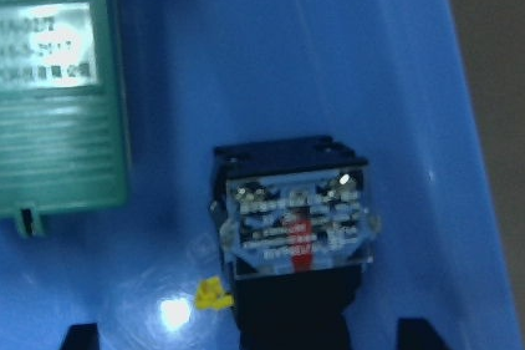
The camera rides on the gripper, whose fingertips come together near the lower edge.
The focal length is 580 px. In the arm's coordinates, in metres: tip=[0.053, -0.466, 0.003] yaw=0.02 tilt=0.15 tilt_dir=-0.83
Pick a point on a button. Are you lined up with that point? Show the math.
Button: pixel (297, 245)
Where the gripper would land: (244, 342)
Error right in the image: about 0.010 m
Error up in the image: about 0.037 m
Image right, in the arm's axes = (cos(yaw), sin(yaw)) = (cos(0.02), sin(0.02)) = (1.000, 0.020)
Image up, in the arm's axes = (-sin(yaw), cos(yaw)) = (-0.020, 1.000)
Move = error right * image right + error up * image up = 0.010 * (1.000, 0.020) + 0.037 * (-0.020, 1.000) = (0.009, 0.037) m
Target = tip + move = (0.053, -0.466) + (0.009, 0.037) = (0.062, -0.429) m
Distance to move = sqrt(0.009^2 + 0.037^2) = 0.038 m
Lined up (within 0.02 m)? 0.038 >= 0.02, so no
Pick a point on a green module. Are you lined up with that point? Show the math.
Green module: pixel (4, 84)
Where the gripper would land: (244, 342)
Error right in the image: about -0.052 m
Error up in the image: about 0.078 m
Image right, in the arm's axes = (cos(yaw), sin(yaw)) = (cos(0.02), sin(0.02)) = (1.000, 0.020)
Image up, in the arm's axes = (-sin(yaw), cos(yaw)) = (-0.020, 1.000)
Move = error right * image right + error up * image up = -0.052 * (1.000, 0.020) + 0.078 * (-0.020, 1.000) = (-0.054, 0.077) m
Target = tip + move = (0.053, -0.466) + (-0.054, 0.077) = (-0.001, -0.389) m
Distance to move = sqrt((-0.054)^2 + 0.077^2) = 0.094 m
Lined up (within 0.02 m)? 0.094 >= 0.02, so no
